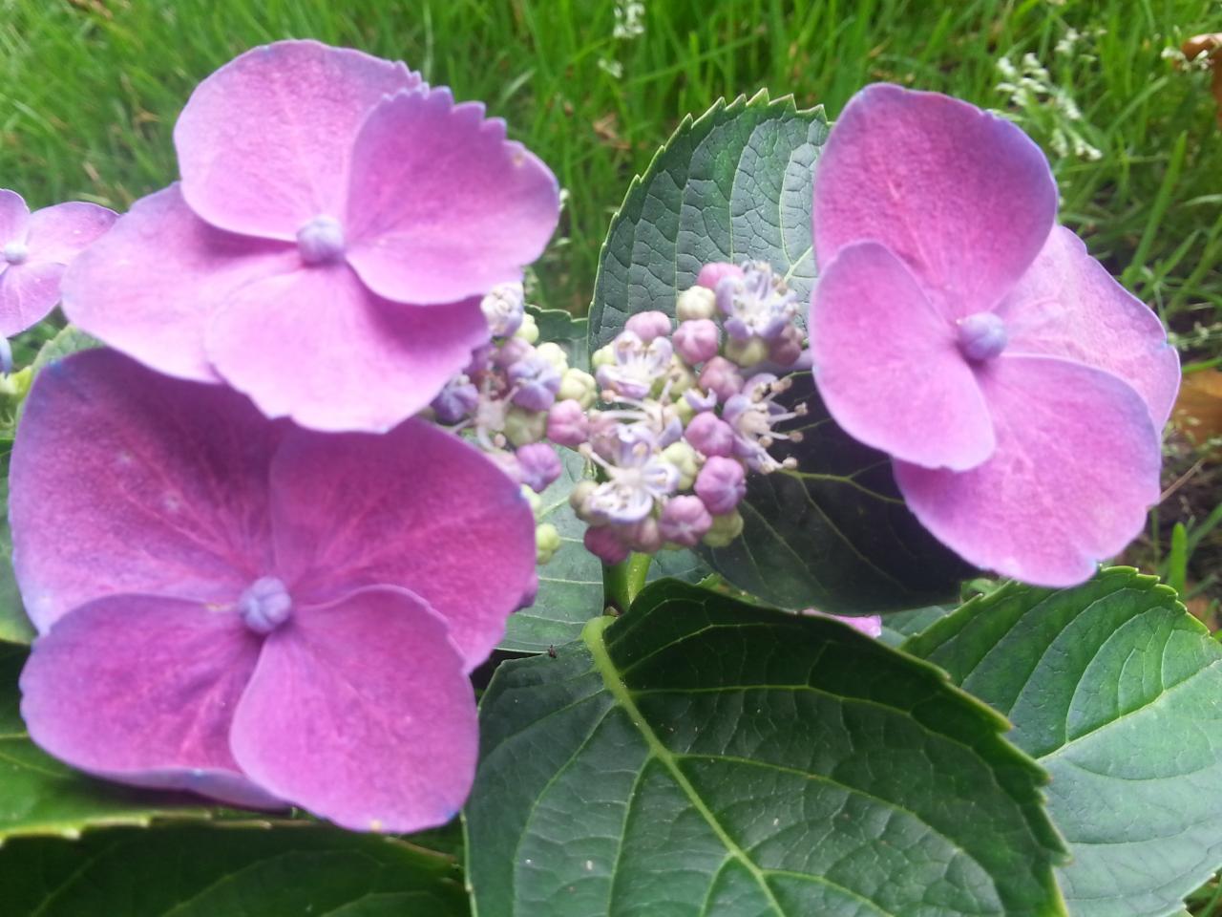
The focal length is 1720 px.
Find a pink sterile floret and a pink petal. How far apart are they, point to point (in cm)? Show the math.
Pink sterile floret: pixel (256, 596), depth ≈ 18.5 cm
Pink petal: pixel (340, 350), depth ≈ 18.2 cm
Offset across the image ≈ 2.8 cm
Depth offset = 18.5 − 18.2 = 0.3 cm
Total distance = √(offset across the image² + depth offset²) = √(2.8² + 0.3²) = 2.8 cm
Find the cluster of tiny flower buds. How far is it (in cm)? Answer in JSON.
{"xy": [685, 415], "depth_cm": 20.2}
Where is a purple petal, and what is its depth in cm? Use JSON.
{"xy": [136, 487], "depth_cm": 18.8}
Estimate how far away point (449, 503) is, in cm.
18.1
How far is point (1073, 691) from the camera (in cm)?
24.6
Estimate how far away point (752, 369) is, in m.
0.207
